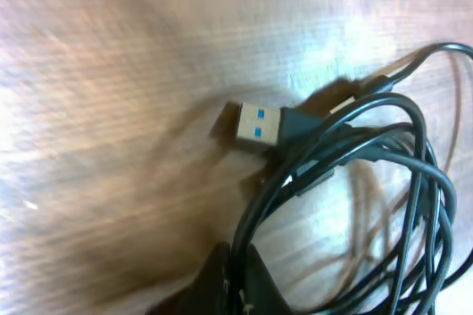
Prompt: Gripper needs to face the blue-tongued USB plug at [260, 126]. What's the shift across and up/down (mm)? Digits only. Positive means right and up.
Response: [+8, +41]

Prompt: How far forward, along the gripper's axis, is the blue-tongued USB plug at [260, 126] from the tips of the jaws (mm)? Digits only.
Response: 13

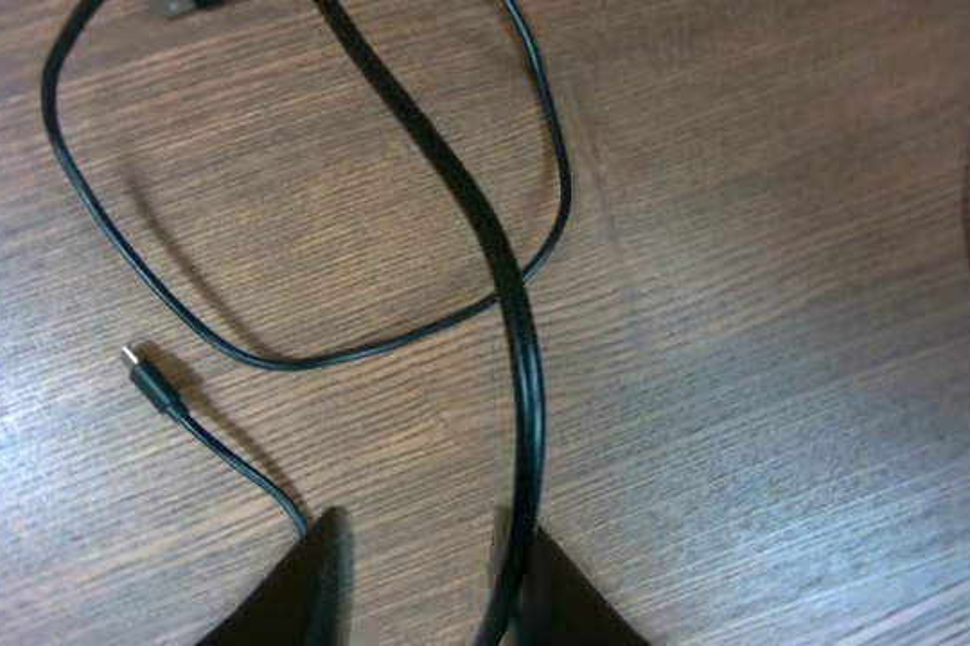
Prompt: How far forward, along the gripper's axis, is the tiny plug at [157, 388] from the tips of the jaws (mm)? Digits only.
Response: 80

